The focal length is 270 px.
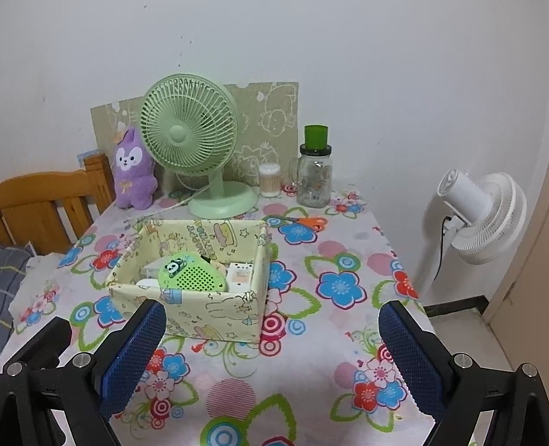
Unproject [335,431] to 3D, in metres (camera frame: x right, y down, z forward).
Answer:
(0.066, 0.223, 0.224)

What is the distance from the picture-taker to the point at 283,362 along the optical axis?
1.009ft

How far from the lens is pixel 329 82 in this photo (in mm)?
617

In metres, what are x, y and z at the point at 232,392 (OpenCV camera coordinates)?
(-0.049, 0.198, 0.271)

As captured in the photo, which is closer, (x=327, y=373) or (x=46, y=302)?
(x=327, y=373)

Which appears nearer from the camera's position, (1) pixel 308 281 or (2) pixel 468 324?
(1) pixel 308 281

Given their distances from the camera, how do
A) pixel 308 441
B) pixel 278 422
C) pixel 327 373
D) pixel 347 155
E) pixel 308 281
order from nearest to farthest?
pixel 308 441
pixel 278 422
pixel 327 373
pixel 308 281
pixel 347 155

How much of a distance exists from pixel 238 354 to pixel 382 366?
18.6 cm

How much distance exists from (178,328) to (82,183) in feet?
2.17

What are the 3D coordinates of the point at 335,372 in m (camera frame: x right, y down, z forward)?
(0.075, 0.182, 0.290)

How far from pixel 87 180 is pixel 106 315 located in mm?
527

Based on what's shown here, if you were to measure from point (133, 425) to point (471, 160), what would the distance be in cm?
106.4

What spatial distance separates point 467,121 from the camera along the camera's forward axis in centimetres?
65.3

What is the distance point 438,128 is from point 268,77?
51.5 cm

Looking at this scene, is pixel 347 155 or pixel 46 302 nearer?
pixel 46 302

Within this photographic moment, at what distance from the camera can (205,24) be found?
0.53 m

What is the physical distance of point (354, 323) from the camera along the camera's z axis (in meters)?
0.35

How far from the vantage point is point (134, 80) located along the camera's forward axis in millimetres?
588

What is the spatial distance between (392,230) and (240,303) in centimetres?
71.6

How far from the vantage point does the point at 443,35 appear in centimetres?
51.8

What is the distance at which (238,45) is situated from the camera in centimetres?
56.2

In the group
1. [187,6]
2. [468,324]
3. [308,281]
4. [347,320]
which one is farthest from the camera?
[468,324]

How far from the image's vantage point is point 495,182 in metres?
0.58
